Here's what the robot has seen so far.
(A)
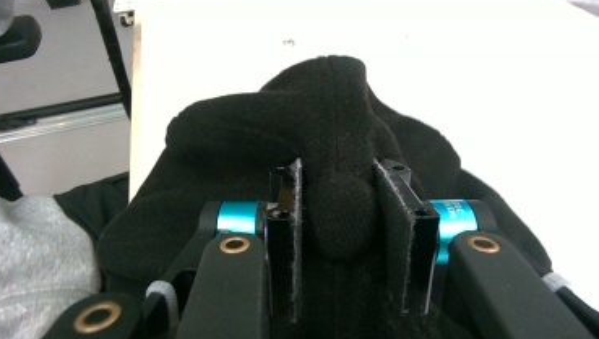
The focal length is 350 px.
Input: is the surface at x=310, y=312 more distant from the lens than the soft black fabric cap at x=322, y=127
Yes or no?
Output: no
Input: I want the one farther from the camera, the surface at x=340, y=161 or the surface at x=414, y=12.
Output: the surface at x=414, y=12
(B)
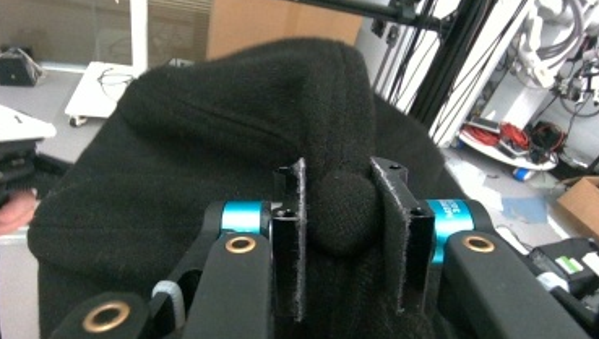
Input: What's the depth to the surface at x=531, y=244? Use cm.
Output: It's 198cm away.
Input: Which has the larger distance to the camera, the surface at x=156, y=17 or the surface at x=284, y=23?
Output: The surface at x=156, y=17 is further away.
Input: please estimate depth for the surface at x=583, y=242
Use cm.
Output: That's 147cm.
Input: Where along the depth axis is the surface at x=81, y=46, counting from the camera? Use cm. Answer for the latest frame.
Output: Roughly 224cm.
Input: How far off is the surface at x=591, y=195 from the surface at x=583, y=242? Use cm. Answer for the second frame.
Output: Around 87cm, point to point.
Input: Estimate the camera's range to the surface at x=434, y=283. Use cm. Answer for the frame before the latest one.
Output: About 8cm.
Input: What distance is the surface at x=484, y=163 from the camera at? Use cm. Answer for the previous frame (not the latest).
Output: Somewhere near 26cm.
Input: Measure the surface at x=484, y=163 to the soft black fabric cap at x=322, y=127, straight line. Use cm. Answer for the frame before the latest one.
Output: They're about 18cm apart.
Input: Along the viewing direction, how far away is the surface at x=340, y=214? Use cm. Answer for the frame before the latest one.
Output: It's 10cm away.
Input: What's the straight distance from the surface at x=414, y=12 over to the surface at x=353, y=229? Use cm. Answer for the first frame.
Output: The distance is about 43cm.
